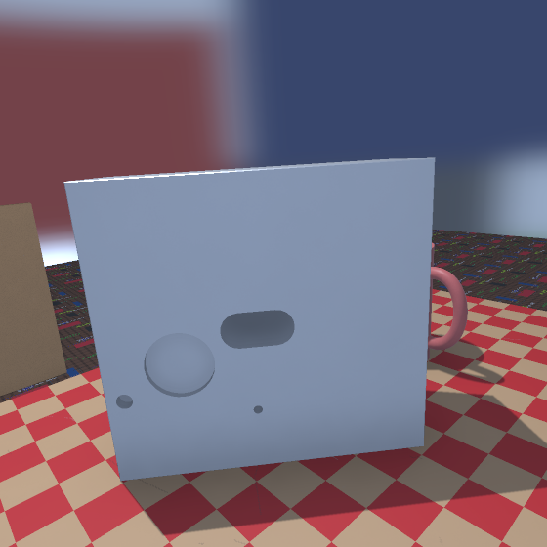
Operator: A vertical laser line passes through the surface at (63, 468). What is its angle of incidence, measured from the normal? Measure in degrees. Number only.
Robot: 0
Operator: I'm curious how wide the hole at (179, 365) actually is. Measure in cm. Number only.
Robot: 4
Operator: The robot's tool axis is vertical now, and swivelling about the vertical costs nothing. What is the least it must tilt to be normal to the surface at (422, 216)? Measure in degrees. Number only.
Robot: 90
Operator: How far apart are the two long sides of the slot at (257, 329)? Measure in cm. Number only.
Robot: 2
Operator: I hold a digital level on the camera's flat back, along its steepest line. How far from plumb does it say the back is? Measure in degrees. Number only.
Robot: 15
